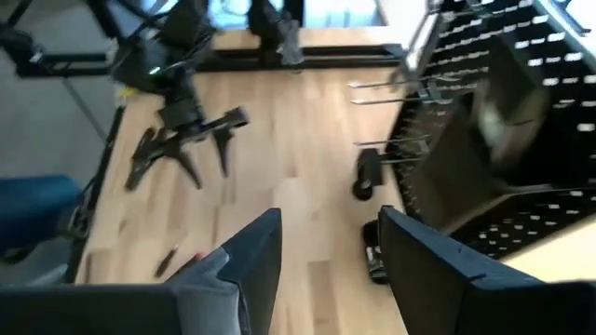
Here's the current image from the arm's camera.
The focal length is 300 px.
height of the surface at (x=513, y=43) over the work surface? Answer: 0.385 m.
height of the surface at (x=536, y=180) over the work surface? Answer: 0.320 m.
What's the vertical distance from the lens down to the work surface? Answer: 0.563 m.
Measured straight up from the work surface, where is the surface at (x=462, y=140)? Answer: 0.260 m.
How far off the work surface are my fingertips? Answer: 0.460 m.
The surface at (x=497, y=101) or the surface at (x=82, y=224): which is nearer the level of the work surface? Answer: The surface at (x=82, y=224).
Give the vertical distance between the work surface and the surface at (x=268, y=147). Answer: 0.000 m.
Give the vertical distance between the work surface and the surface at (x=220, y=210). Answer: 0.000 m.
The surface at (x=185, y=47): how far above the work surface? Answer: 0.248 m.
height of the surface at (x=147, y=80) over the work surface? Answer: 0.261 m.
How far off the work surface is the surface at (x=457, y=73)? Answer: 0.306 m.
